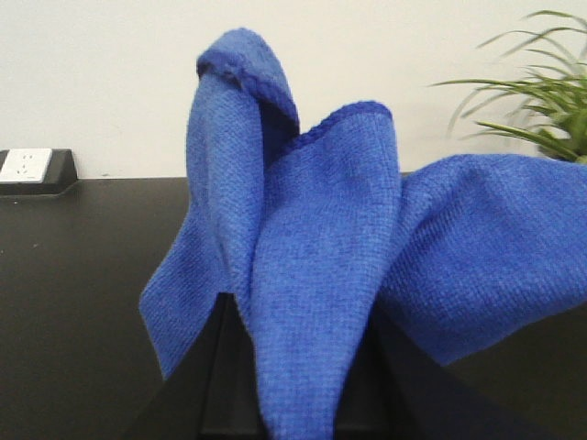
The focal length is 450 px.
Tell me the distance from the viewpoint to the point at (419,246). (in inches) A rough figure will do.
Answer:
5
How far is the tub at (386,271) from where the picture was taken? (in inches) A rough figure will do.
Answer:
Not visible
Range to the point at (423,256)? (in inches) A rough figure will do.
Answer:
5
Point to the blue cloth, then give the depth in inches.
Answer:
(313,266), 4 inches
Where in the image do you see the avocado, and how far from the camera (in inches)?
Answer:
Not found
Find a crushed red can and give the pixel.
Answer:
Crushed red can not visible
